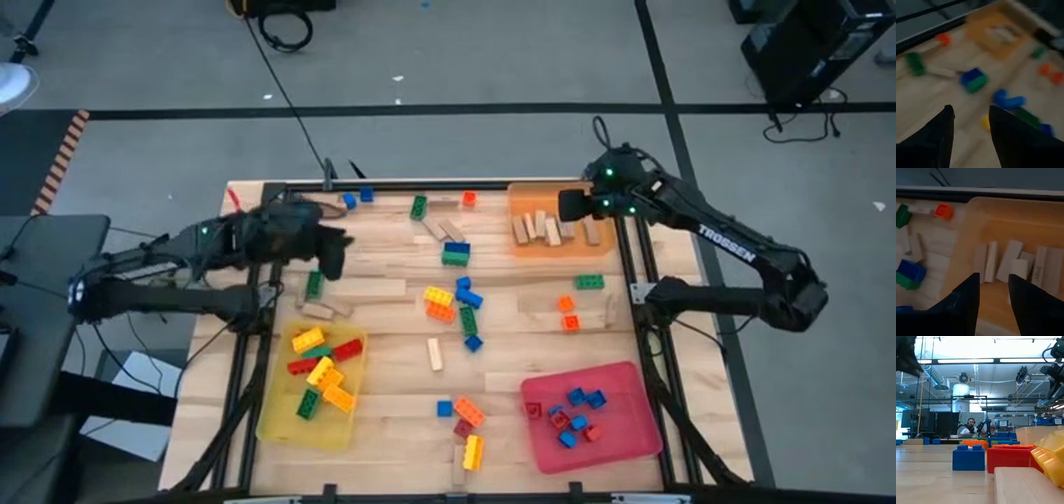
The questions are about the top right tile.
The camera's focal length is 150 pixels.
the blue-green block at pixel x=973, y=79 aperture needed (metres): 0.068
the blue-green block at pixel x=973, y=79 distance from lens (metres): 0.406
